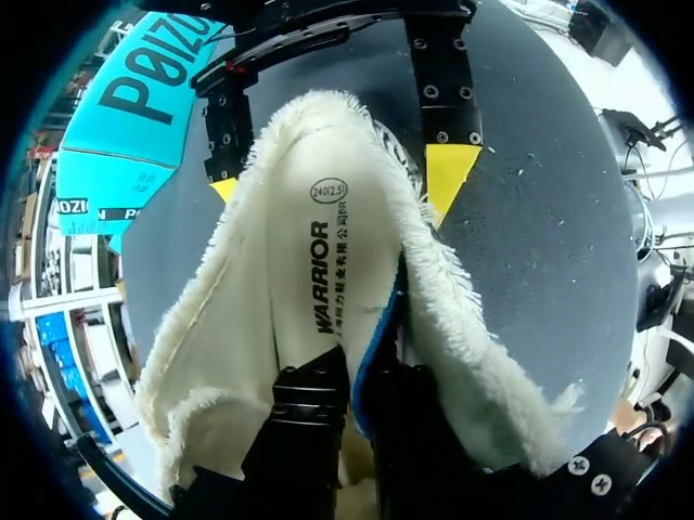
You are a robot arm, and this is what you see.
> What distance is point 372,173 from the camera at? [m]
0.089m from the camera.
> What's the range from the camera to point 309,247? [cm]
Depth: 10.0cm.
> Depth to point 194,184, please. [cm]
That's 16.3cm.
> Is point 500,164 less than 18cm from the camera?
Yes
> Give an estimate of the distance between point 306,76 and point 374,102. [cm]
Straight line: 6.4cm.
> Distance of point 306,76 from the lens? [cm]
The depth is 12.1cm.
